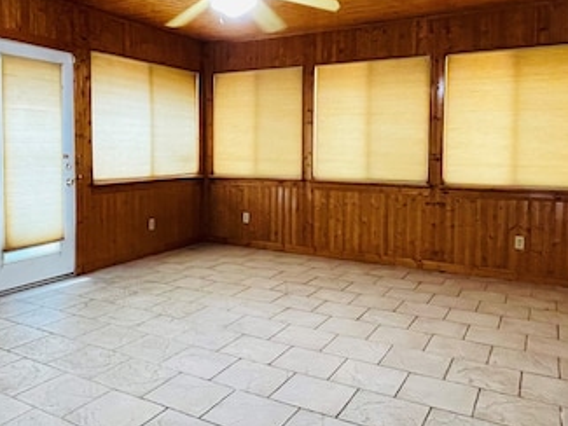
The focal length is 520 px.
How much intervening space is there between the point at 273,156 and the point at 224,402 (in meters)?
4.15

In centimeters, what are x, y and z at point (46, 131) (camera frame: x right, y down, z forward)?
(-219, -74, 451)

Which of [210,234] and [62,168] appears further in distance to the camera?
[210,234]

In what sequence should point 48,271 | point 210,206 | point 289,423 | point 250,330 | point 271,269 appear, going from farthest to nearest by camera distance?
1. point 210,206
2. point 271,269
3. point 48,271
4. point 250,330
5. point 289,423

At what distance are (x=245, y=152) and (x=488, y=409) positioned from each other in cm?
448

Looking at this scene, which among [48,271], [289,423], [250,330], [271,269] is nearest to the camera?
[289,423]

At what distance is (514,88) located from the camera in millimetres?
5309

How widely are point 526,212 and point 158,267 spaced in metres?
3.66

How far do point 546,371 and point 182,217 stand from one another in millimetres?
4356

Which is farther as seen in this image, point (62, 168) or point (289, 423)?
point (62, 168)

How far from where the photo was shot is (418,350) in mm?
3526

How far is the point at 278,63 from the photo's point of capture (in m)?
6.29

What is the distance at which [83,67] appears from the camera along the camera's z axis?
4841 mm

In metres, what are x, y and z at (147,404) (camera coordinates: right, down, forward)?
(-0.69, 0.95, 2.61)

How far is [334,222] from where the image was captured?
20.3 ft

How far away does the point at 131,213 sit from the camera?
224 inches

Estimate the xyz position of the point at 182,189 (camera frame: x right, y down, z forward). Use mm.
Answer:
(-1309, -304, 6500)

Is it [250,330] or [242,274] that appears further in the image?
[242,274]

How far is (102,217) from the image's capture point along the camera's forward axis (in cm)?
527

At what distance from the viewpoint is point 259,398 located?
9.03 ft

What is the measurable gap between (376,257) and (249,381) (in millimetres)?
3313

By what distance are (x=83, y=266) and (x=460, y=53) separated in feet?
14.2

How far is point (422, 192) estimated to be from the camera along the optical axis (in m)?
5.73
